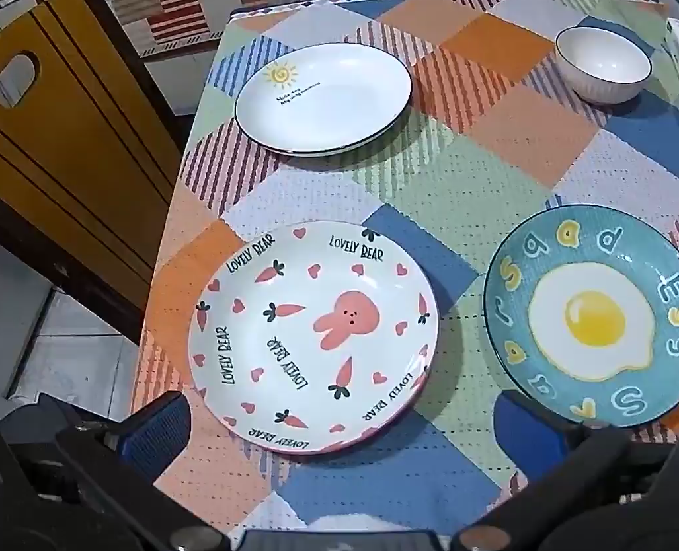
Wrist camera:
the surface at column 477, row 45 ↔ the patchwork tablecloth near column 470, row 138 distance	0.19m
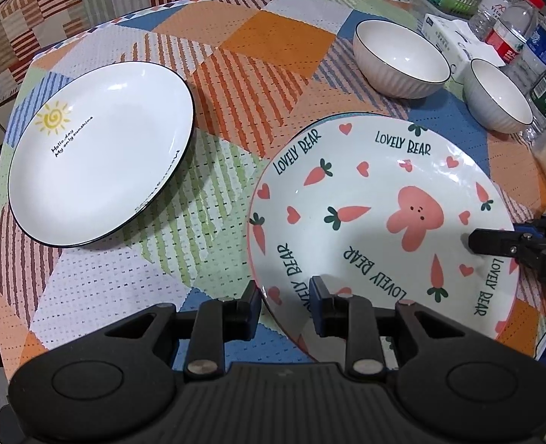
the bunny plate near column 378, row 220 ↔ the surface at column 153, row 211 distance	0.18m
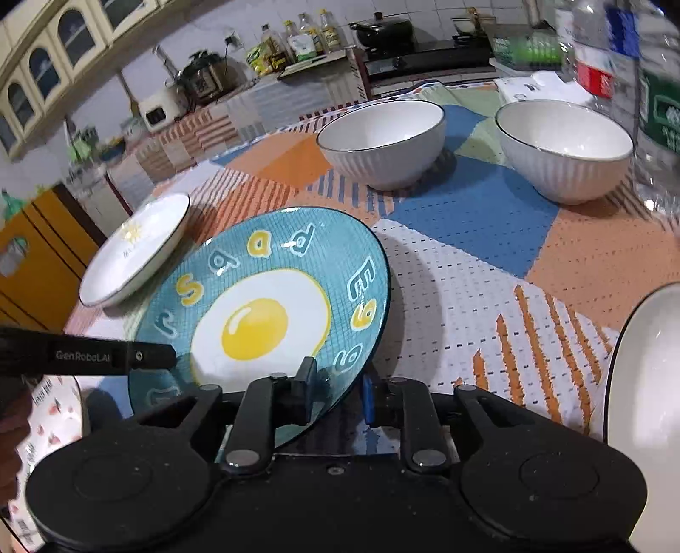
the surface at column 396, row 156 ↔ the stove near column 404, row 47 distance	1.27m
